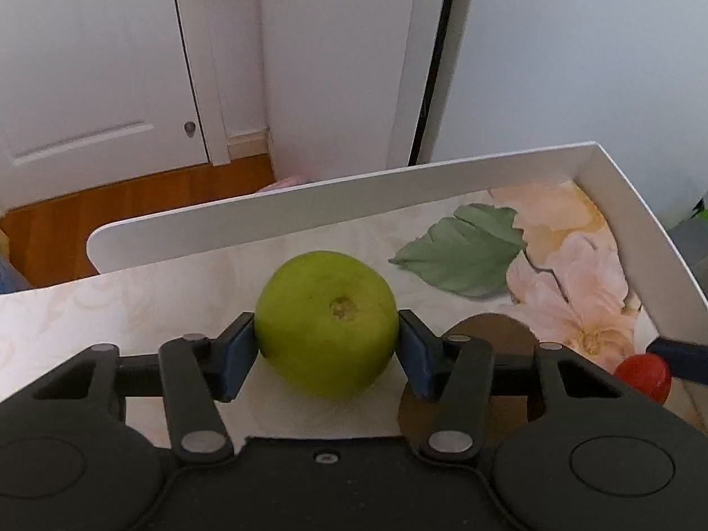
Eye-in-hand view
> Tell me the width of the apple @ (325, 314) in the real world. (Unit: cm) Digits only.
4.7
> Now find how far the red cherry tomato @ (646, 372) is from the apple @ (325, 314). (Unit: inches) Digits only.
5.6
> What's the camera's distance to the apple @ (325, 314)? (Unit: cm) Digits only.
12.5
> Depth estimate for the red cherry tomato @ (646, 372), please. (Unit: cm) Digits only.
13.3
